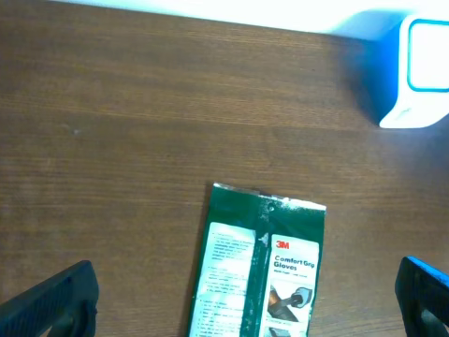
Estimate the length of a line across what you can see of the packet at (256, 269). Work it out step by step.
Physical span: about 13.5 cm
Endpoints: (199, 259), (317, 280)
Span in pixels = sqrt((317 - 199)^2 + (280 - 259)^2) = 120 px
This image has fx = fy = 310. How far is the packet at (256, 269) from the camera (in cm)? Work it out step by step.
Distance from the camera = focal length * physical span / span in pixels = 310 * 13.5 / 120 = 34.9 cm
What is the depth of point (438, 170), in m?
0.42
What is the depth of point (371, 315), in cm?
35.2
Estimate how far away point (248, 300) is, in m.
0.33
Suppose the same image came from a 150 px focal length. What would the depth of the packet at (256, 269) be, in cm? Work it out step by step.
Distance from the camera = focal length * physical span / span in pixels = 150 * 13.5 / 120 = 16.9 cm
